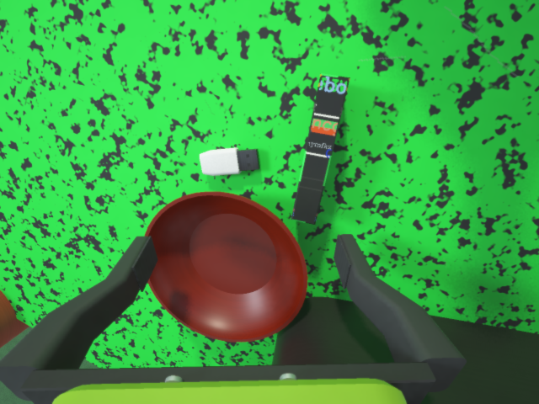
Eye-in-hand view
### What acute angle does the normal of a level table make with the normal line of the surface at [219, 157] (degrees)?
1

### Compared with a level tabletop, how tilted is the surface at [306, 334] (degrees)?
90

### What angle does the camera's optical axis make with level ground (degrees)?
69

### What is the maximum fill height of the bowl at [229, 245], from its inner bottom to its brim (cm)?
2.2

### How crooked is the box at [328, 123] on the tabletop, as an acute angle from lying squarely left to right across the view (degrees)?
81

